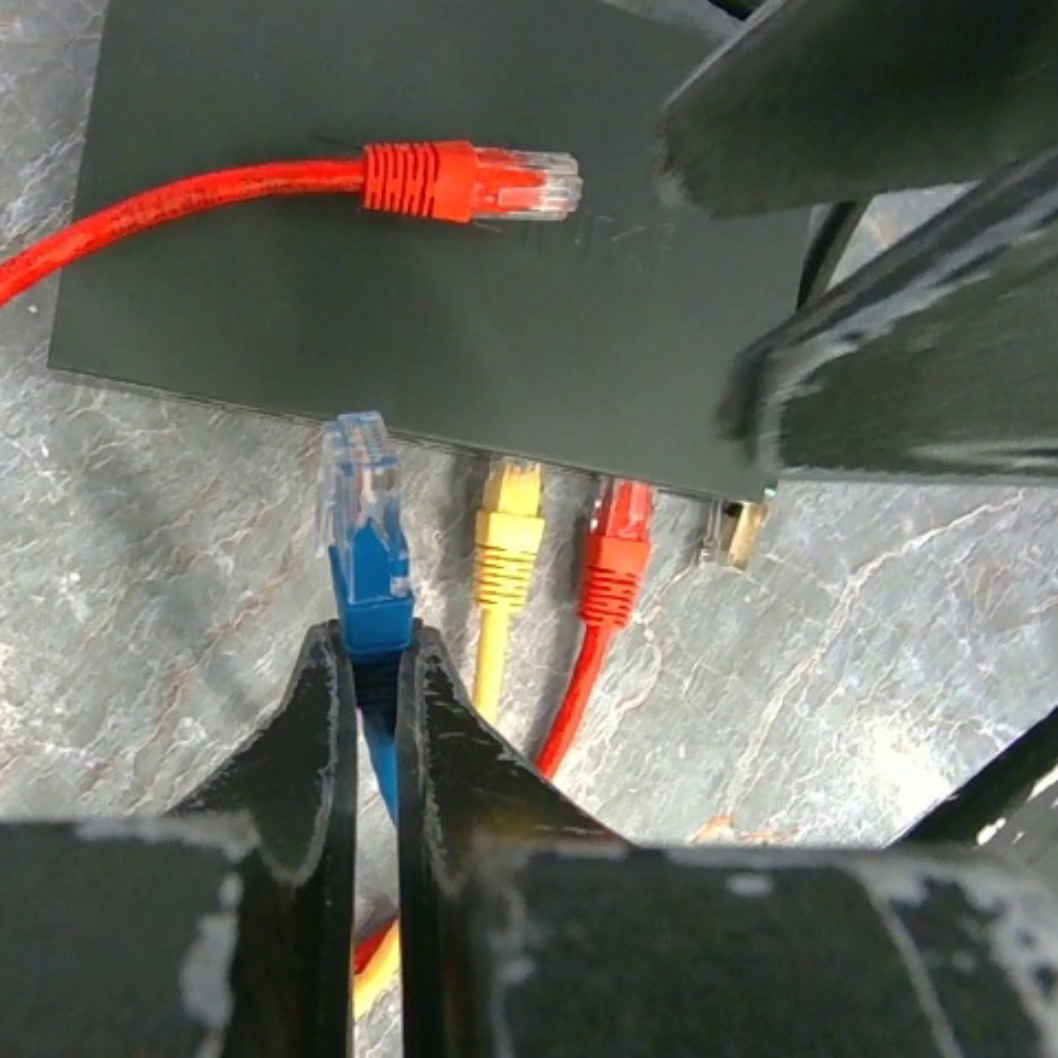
- I'd like to know the width of the red plug seen at 441,181. I need it in millimetres. Answer in a sentence.
- A gripper closing on the red plug seen at 441,181 needs an opening of about 14mm.
- depth from camera for the red plug seen at 441,181
I need it in millimetres. Answer in a sentence.
- The distance from the camera to the red plug seen at 441,181 is 183mm.
